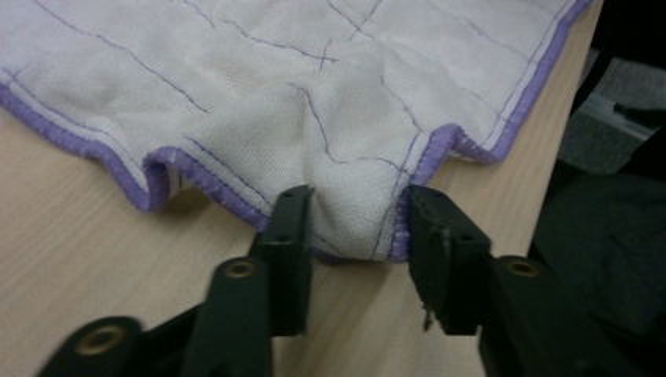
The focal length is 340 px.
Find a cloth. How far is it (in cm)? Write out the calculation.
Location: (385, 107)
Edges: (36, 131), (517, 131)
Span in pixels = 517 − 36 = 481 px
Real span ≈ 19.4 cm
Depth = focal length × real span ÷ span in pixels = 340 × 19.4 ÷ 481 = 13.7 cm
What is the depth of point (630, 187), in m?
0.221
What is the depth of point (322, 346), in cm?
10.5
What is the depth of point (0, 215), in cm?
11.0
